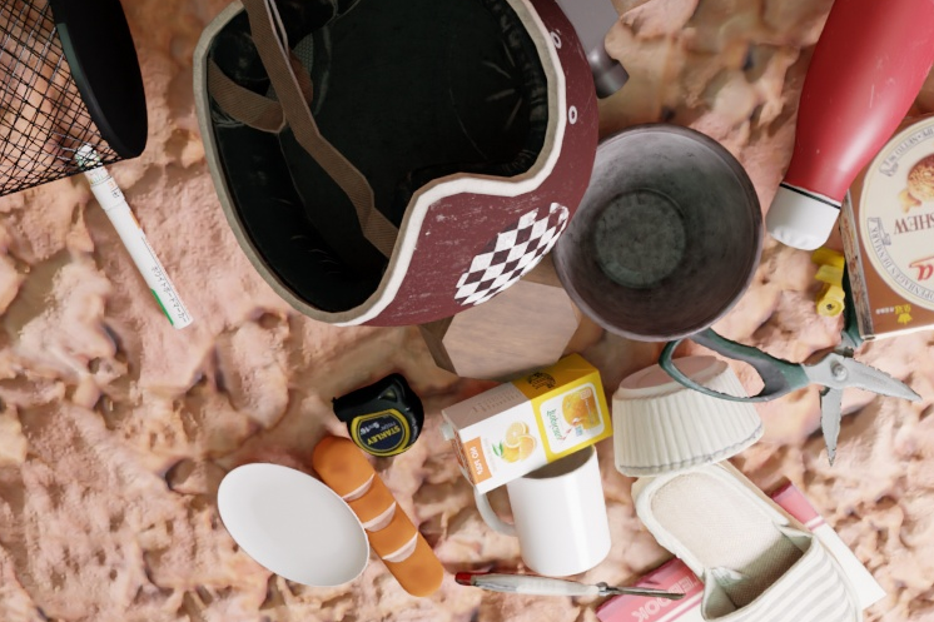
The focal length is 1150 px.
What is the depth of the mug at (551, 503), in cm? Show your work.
Edge pixels: (481, 516), (600, 473)
Physical span parallel to the image plane ≈ 10.2 cm
Apparent span = √((600 − 481)² + (516 − 473)²) = 127 px
Depth = focal length × physical span / apparent span = 1150 × 10.2 / 127 = 92.4 cm
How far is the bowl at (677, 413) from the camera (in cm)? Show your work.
Edge pixels: (611, 418), (761, 418)
Physical span parallel to the image plane ≈ 11.2 cm
Apparent span = 761 − 611 = 150 px
Depth = focal length × physical span / apparent span = 1150 × 11.2 / 150 = 85.9 cm
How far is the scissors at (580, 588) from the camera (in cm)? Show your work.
Edge pixels: (454, 579), (684, 595)
Physical span parallel to the image plane ≈ 18.9 cm
Apparent span = √((684 − 454)² + (595 − 579)²) = 231 px
Depth = focal length × physical span / apparent span = 1150 × 18.9 / 231 = 94.1 cm
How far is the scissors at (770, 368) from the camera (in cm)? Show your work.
Edge pixels: (672, 378), (847, 275)
Physical span parallel to the image plane ≈ 14.6 cm
Apparent span = √((847 − 672)² + (378 − 275)²) = 203 px
Depth = focal length × physical span / apparent span = 1150 × 14.6 / 203 = 82.7 cm
